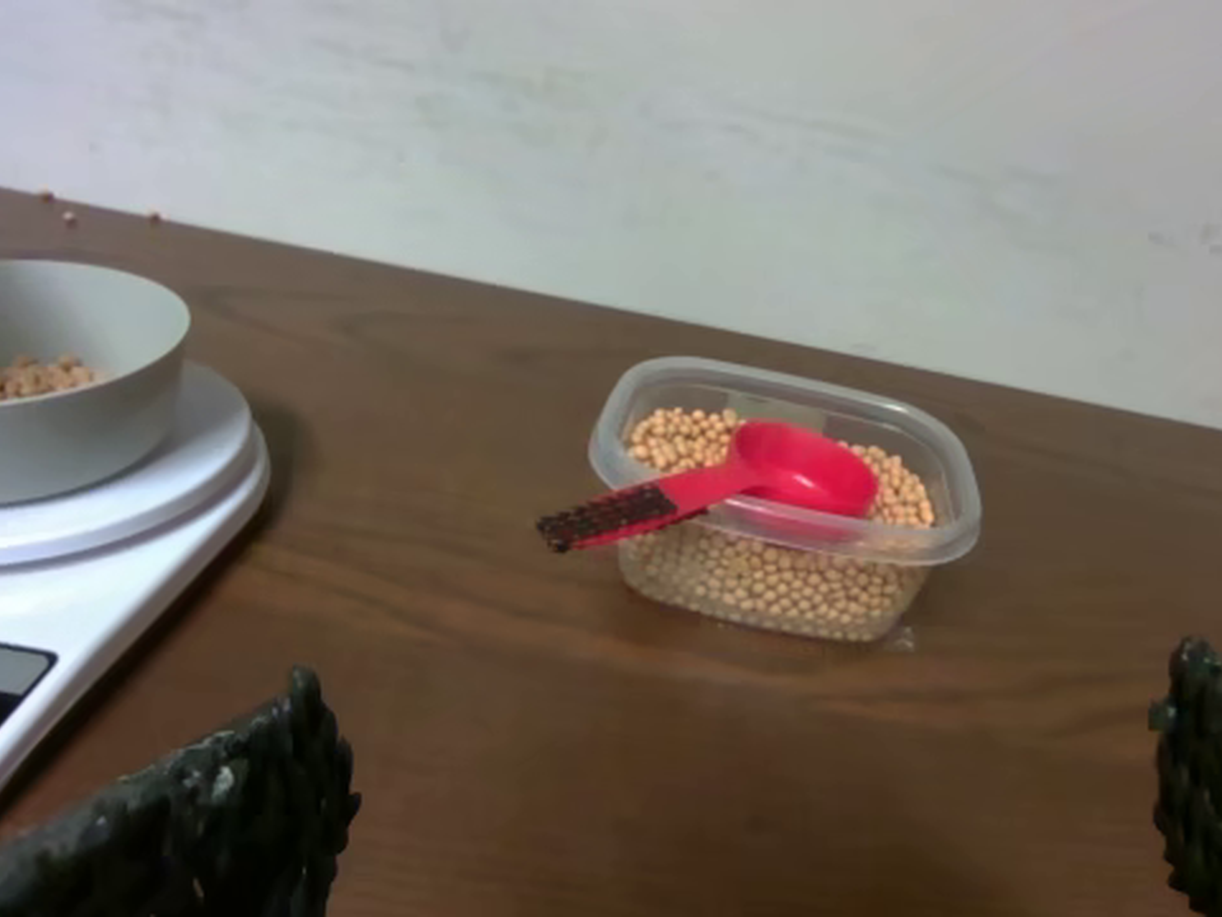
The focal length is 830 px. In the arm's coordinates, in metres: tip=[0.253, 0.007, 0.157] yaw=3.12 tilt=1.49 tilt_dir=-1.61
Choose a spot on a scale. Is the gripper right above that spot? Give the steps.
Scale: at (59, 571)
Spot straight below the gripper: below the image
Gap right in the image ≈ -0.207 m
Gap up in the image ≈ 0.154 m
Image right, in the arm's axes = (cos(yaw), sin(yaw)) = (cos(3.12), sin(3.12)) = (-1.000, 0.022)
Image up, in the arm's axes = (-sin(yaw), cos(yaw)) = (-0.022, -1.000)
Move = gap right × image right + gap up × image up = -0.207 × (-1.000, 0.022) + 0.154 × (-0.022, -1.000) = (0.204, -0.159) m
New position = tip + move = (0.253, 0.007) + (0.204, -0.159) = (0.457, -0.152) m
Length of the move = √(0.204² + (-0.159)²) = 0.259 m
Lined up (within 0.02 m)? 0.259 ≥ 0.02, so no
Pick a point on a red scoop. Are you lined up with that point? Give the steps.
Red scoop: at (787, 467)
Spot straight below the gripper: below the image
Gap right in the image ≈ 0.039 m
Gap up in the image ≈ 0.239 m
Image right, in the arm's axes = (cos(yaw), sin(yaw)) = (cos(3.12), sin(3.12)) = (-1.000, 0.022)
Image up, in the arm's axes = (-sin(yaw), cos(yaw)) = (-0.022, -1.000)
Move = gap right × image right + gap up × image up = 0.039 × (-1.000, 0.022) + 0.239 × (-0.022, -1.000) = (-0.044, -0.238) m
New position = tip + move = (0.253, 0.007) + (-0.044, -0.238) = (0.209, -0.231) m
Length of the move = √((-0.044)² + (-0.238)²) = 0.242 m
Lined up (within 0.02 m)? 0.242 ≥ 0.02, so no
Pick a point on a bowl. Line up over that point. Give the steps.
Bowl: at (19, 449)
Spot straight below the gripper: below the image
Gap right in the image ≈ -0.214 m
Gap up in the image ≈ 0.159 m
Image right, in the arm's axes = (cos(yaw), sin(yaw)) = (cos(3.12), sin(3.12)) = (-1.000, 0.022)
Image up, in the arm's axes = (-sin(yaw), cos(yaw)) = (-0.022, -1.000)
Move = gap right × image right + gap up × image up = -0.214 × (-1.000, 0.022) + 0.159 × (-0.022, -1.000) = (0.211, -0.164) m
New position = tip + move = (0.253, 0.007) + (0.211, -0.164) = (0.464, -0.157) m
Length of the move = √(0.211² + (-0.164)²) = 0.267 m
Lined up already (within 0.02 m)? 0.267 ≥ 0.02, so no
